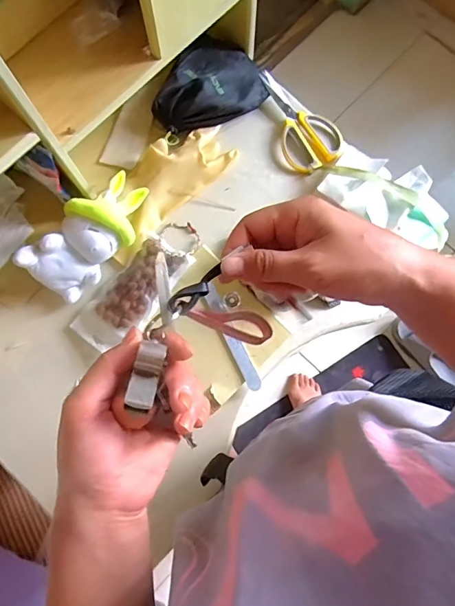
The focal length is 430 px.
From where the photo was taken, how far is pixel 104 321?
65.3 cm

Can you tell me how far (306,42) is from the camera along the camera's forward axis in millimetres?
1966

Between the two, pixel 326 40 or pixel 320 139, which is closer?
pixel 320 139

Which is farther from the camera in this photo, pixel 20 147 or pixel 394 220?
pixel 394 220

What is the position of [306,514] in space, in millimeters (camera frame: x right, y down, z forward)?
(42, 112, 230)

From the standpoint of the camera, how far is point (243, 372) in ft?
2.079

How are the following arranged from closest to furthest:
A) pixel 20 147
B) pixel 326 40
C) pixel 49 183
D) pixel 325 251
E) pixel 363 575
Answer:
1. pixel 363 575
2. pixel 325 251
3. pixel 20 147
4. pixel 49 183
5. pixel 326 40

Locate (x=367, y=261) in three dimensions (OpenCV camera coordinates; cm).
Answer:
(8.4, -2.5, 26.1)

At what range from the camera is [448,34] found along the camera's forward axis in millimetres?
1839

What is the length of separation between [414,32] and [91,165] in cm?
182.4

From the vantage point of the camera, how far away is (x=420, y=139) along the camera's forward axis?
2.135m

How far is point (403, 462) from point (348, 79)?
2210mm

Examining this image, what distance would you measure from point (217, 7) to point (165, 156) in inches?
8.61

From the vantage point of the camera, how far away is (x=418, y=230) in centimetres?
65.6

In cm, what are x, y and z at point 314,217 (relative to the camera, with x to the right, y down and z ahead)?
(5.4, -5.3, 27.1)

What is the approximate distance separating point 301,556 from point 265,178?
615mm

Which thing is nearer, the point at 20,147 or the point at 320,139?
the point at 20,147

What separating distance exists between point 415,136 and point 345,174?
1.729 meters

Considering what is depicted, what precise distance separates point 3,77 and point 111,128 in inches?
12.83

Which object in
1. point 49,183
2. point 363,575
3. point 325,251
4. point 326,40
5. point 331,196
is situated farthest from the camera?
point 326,40

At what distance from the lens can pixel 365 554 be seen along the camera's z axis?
182mm

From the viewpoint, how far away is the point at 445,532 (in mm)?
168

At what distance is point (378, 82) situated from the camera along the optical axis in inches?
80.31
